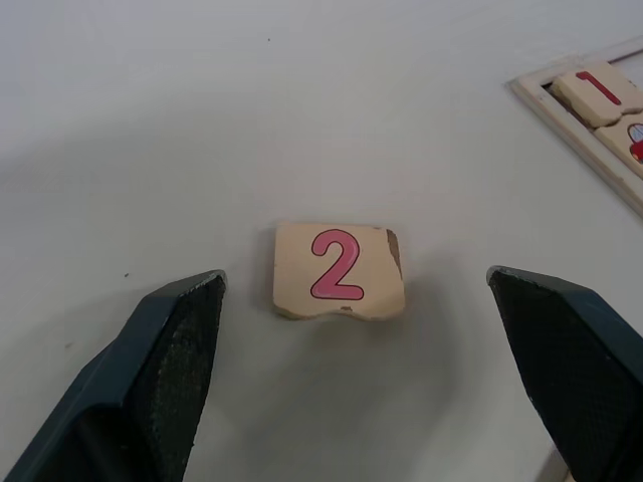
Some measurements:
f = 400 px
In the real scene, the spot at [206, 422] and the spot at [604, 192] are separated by 150 mm, point to point.
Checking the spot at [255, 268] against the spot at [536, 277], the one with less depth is the spot at [536, 277].
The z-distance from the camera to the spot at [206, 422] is 87 mm.
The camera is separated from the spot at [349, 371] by 97 mm.
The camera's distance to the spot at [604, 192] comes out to 141 mm.
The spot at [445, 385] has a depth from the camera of 99 mm.
